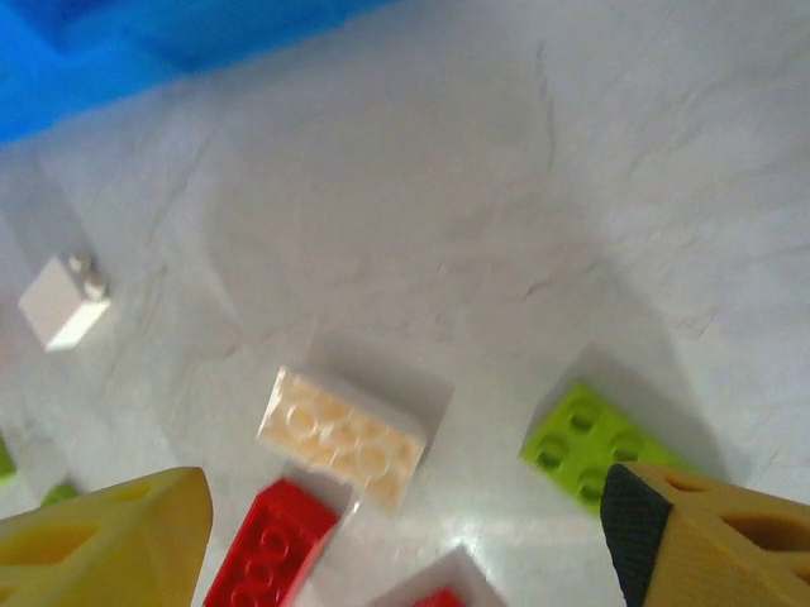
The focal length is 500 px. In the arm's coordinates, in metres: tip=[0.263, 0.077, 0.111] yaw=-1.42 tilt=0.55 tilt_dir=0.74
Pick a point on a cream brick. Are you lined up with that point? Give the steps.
Cream brick: at (342, 434)
Spot straight below the gripper: (491, 394)
Error right in the picture ~ -0.055 m
Error up in the picture ~ -0.015 m
Picture right, in the arm's axes = (cos(yaw), sin(yaw)) = (cos(-1.42), sin(-1.42)) = (0.150, -0.989)
Picture up, in the arm's axes = (-sin(yaw), cos(yaw)) = (0.989, 0.150)
Move = error right * picture right + error up * picture up = -0.055 * (0.150, -0.989) + (-0.015) * (0.989, 0.150) = (-0.023, 0.052) m
Goal = tip + move = (0.263, 0.077) + (-0.023, 0.052) = (0.240, 0.129) m
Length of the move = sqrt((-0.023)**2 + 0.052**2) = 0.057 m
Lined up (within 0.02 m)? 0.057 >= 0.02, so no
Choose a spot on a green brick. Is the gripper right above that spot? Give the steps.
Green brick: at (587, 443)
Spot straight below the gripper: (491, 394)
Error right in the picture ~ 0.034 m
Error up in the picture ~ -0.010 m
Picture right, in the arm's axes = (cos(yaw), sin(yaw)) = (cos(-1.42), sin(-1.42)) = (0.150, -0.989)
Picture up, in the arm's axes = (-sin(yaw), cos(yaw)) = (0.989, 0.150)
Move = error right * picture right + error up * picture up = 0.034 * (0.150, -0.989) + (-0.010) * (0.989, 0.150) = (-0.005, -0.035) m
Goal = tip + move = (0.263, 0.077) + (-0.005, -0.035) = (0.258, 0.042) m
Length of the move = sqrt((-0.005)**2 + (-0.035)**2) = 0.035 m
Lined up (within 0.02 m)? 0.035 >= 0.02, so no
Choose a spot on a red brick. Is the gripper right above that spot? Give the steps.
Red brick: at (268, 550)
Spot straight below the gripper: (491, 394)
Error right in the picture ~ -0.089 m
Error up in the picture ~ -0.066 m
Picture right, in the arm's axes = (cos(yaw), sin(yaw)) = (cos(-1.42), sin(-1.42)) = (0.150, -0.989)
Picture up, in the arm's axes = (-sin(yaw), cos(yaw)) = (0.989, 0.150)
Move = error right * picture right + error up * picture up = -0.089 * (0.150, -0.989) + (-0.066) * (0.989, 0.150) = (-0.079, 0.078) m
Goal = tip + move = (0.263, 0.077) + (-0.079, 0.078) = (0.184, 0.155) m
Length of the move = sqrt((-0.079)**2 + 0.078**2) = 0.111 m
Lined up (within 0.02 m)? 0.111 >= 0.02, so no
